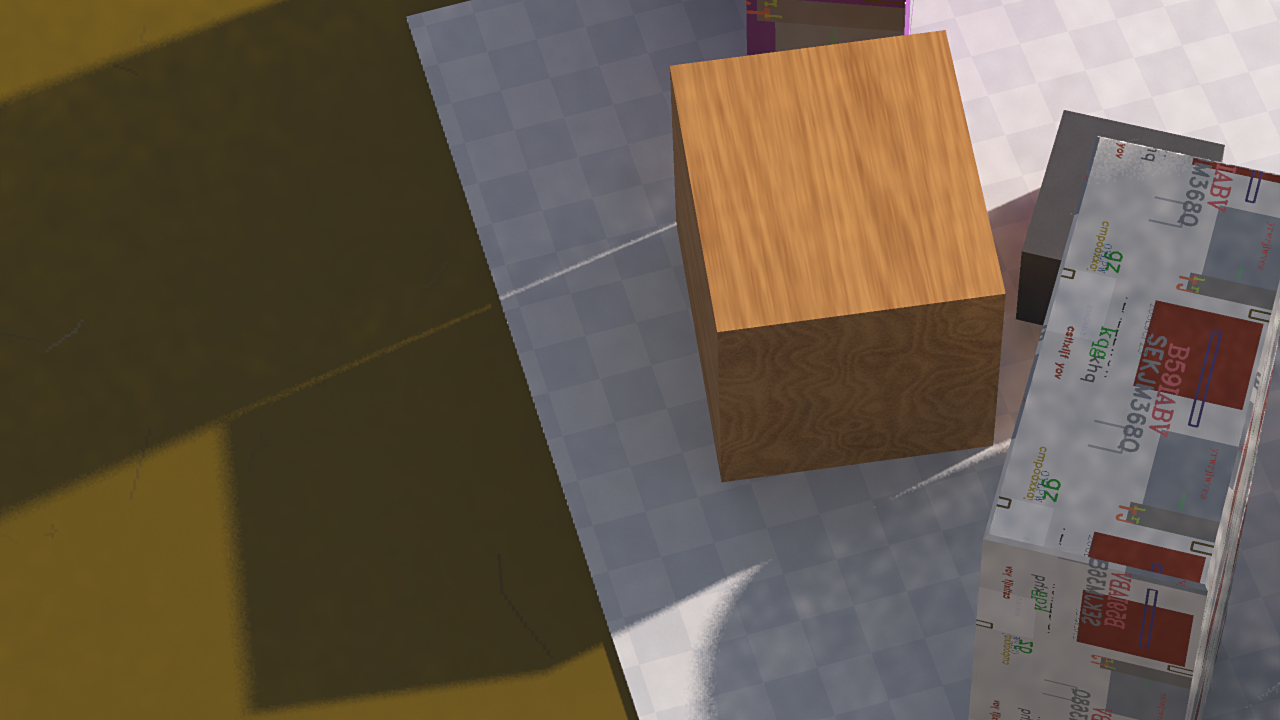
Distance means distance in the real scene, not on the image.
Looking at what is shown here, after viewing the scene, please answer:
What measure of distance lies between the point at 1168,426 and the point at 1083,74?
270 mm

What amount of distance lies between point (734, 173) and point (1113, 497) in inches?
7.74

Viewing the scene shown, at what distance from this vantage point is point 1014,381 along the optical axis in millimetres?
927

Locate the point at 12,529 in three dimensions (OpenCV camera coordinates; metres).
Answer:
(-0.144, 0.039, 0.915)

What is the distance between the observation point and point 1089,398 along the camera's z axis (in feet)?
2.368

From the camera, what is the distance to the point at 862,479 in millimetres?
914

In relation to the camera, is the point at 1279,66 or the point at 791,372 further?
the point at 1279,66

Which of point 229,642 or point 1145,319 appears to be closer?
point 1145,319

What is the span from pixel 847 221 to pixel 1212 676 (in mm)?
130

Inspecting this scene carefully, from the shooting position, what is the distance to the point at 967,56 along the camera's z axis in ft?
3.211

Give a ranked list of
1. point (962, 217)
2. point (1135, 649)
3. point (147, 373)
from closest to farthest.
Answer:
point (1135, 649)
point (962, 217)
point (147, 373)

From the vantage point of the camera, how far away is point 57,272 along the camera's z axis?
954 mm

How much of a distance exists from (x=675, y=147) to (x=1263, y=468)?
154 mm

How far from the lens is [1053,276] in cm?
91.7

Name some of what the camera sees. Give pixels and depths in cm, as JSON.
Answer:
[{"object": "block", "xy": [836, 255], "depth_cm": 87.1}]

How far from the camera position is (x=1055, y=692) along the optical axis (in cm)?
74.7

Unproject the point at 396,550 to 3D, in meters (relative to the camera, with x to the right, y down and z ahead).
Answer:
(-0.056, 0.044, 0.909)

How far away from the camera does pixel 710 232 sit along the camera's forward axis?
87.6 cm
